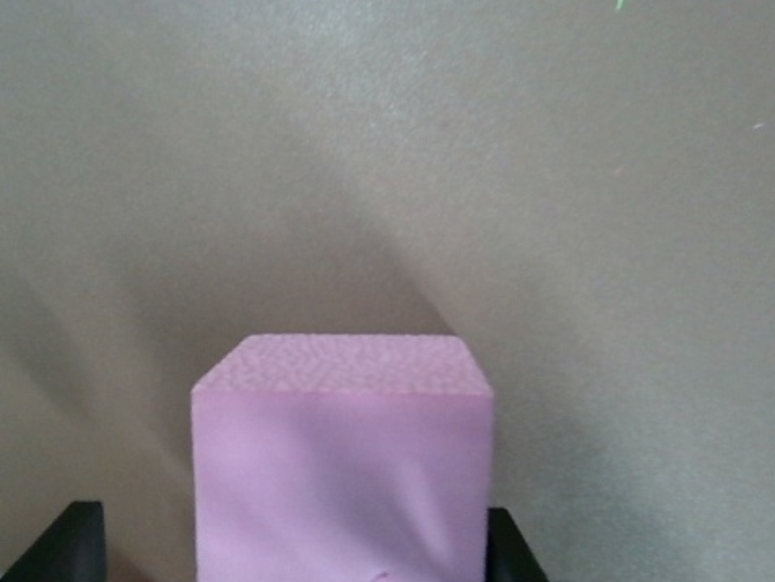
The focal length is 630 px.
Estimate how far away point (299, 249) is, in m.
0.179
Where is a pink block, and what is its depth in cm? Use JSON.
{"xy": [345, 444], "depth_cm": 12.4}
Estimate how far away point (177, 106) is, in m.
0.177
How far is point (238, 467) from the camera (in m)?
0.127
